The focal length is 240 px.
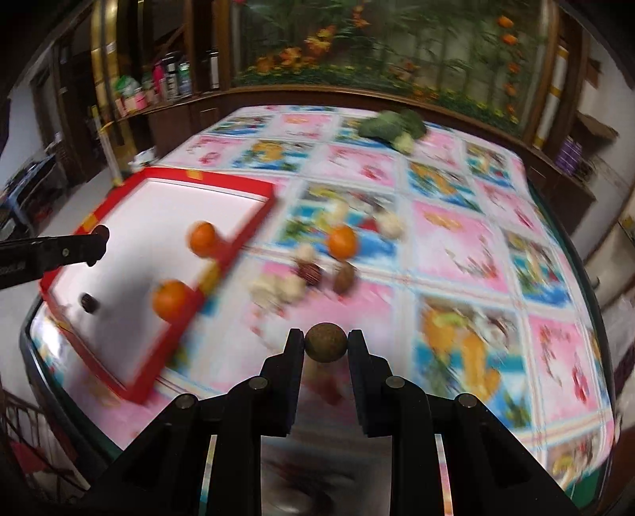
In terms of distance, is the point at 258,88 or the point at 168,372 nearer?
the point at 168,372

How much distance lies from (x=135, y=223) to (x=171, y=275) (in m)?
0.132

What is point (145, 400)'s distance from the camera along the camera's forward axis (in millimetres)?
129

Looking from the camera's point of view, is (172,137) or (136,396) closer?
(136,396)

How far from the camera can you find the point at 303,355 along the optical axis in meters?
0.107

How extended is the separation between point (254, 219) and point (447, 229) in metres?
0.226

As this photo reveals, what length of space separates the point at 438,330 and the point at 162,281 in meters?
0.256

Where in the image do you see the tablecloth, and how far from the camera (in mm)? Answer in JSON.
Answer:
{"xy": [456, 253], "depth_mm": 247}

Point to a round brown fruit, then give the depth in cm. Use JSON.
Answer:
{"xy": [326, 341], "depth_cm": 12.0}

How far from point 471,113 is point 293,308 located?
1.387 m

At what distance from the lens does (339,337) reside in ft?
0.406

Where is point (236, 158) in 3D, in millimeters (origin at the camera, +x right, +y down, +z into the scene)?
(-150, -195, 368)

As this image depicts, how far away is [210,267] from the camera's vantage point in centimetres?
18.6

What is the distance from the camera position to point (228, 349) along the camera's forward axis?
0.170 m

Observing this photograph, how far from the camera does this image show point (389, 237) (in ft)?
0.793

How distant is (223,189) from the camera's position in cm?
28.6

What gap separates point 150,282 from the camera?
196 mm

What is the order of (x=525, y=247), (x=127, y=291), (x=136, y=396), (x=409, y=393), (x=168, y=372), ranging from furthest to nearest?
1. (x=525, y=247)
2. (x=127, y=291)
3. (x=168, y=372)
4. (x=136, y=396)
5. (x=409, y=393)

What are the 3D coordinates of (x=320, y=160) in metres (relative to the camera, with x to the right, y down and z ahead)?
(-0.004, -0.178, 0.362)
